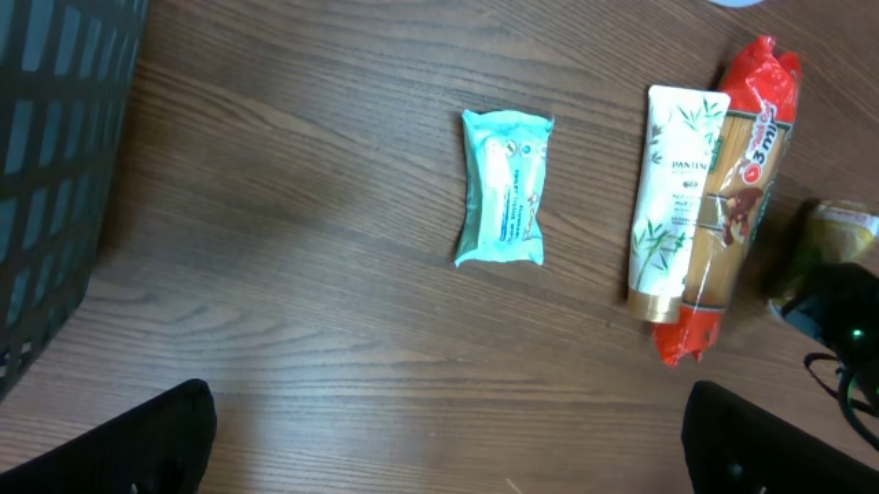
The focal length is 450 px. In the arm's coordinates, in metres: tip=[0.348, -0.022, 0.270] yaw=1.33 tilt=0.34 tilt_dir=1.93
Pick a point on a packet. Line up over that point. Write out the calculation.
Packet: at (761, 81)
Where the gripper would land: (341, 201)
Error right in the picture ≈ 0.358 m
Error up in the picture ≈ 0.098 m
Picture right, in the arm's axes = (cos(yaw), sin(yaw)) = (cos(1.33), sin(1.33)) = (0.238, 0.971)
Picture up, in the arm's axes = (-sin(yaw), cos(yaw)) = (-0.971, 0.238)
Move = error right · picture right + error up · picture up = 0.358 · (0.238, 0.971) + 0.098 · (-0.971, 0.238) = (-0.010, 0.371) m
New position = tip + move = (0.348, -0.022) + (-0.010, 0.371) = (0.338, 0.349) m
Length of the move = √((-0.010)² + 0.371²) = 0.371 m
Lined up before the move (within 0.02 m)? 0.371 ≥ 0.02, so no
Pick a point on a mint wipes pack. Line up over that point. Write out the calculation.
Mint wipes pack: at (504, 135)
Where the gripper would land: (341, 201)
Error right in the picture ≈ 0.126 m
Error up in the picture ≈ 0.052 m
Picture right, in the arm's axes = (cos(yaw), sin(yaw)) = (cos(1.33), sin(1.33)) = (0.238, 0.971)
Picture up, in the arm's axes = (-sin(yaw), cos(yaw)) = (-0.971, 0.238)
Move = error right · picture right + error up · picture up = 0.126 · (0.238, 0.971) + 0.052 · (-0.971, 0.238) = (-0.021, 0.135) m
New position = tip + move = (0.348, -0.022) + (-0.021, 0.135) = (0.327, 0.113) m
Length of the move = √((-0.021)² + 0.135²) = 0.137 m
Lined up before the move (within 0.02 m)? 0.137 ≥ 0.02, so no
